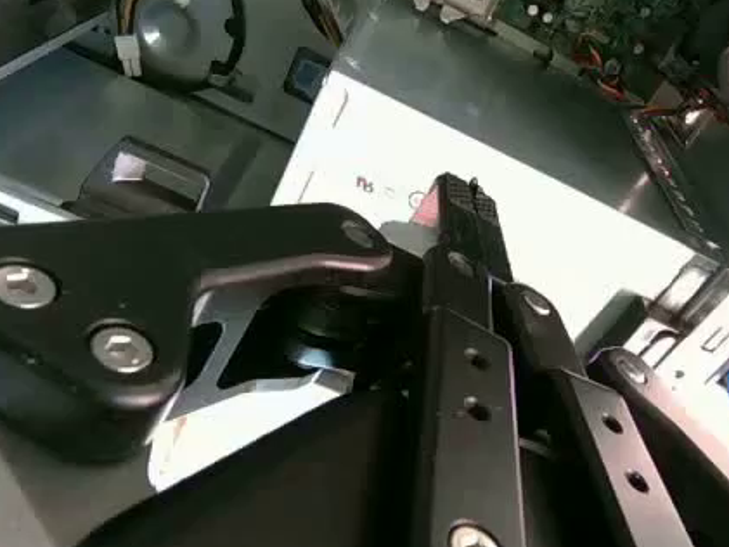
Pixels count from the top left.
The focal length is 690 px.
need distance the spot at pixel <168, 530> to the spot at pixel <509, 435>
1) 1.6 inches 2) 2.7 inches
1)
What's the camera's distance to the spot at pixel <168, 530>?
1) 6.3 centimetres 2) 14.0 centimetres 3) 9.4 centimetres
1)
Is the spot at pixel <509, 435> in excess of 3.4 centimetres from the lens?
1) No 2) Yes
2)
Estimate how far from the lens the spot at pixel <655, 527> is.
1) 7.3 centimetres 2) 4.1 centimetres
1)
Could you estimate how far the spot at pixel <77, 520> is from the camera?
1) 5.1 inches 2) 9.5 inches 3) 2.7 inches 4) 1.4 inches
3)
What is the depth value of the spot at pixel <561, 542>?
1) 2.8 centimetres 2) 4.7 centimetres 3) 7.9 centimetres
3)
